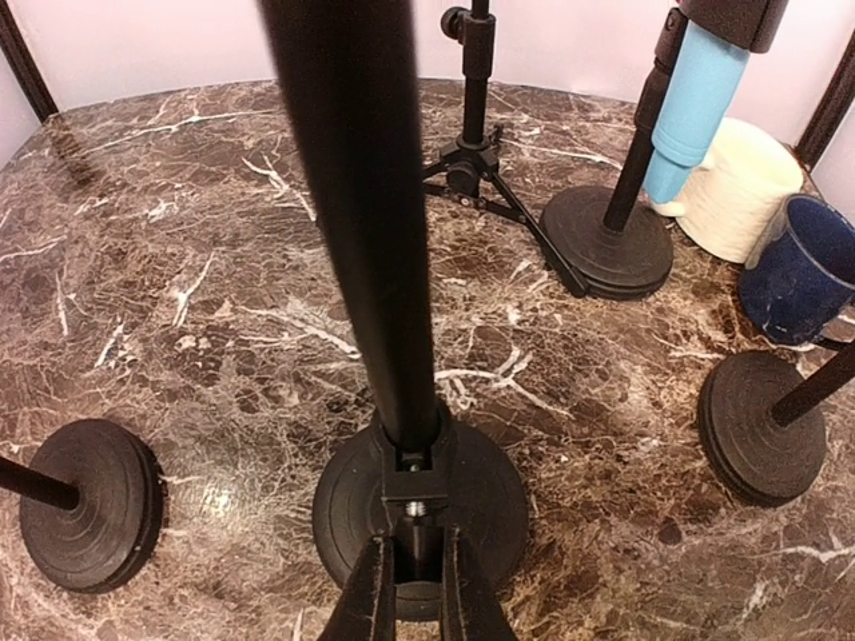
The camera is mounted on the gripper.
1. How far are the pincers' tips from the pole at <342, 56>?
A: 3.8 inches
B: 2.6 inches
A
2. Distance, please: fingertips to the blue cup at <796, 279>.
A: 21.1 inches
B: 11.9 inches
B
3. What left/right and up/down correction puts the tripod at <468, 160> dead ahead of the jaws?
A: left: 1.4 inches; up: 2.3 inches
B: right: 1.4 inches; down: 2.3 inches
C: right: 1.4 inches; up: 2.3 inches
D: left: 1.4 inches; down: 2.3 inches
C
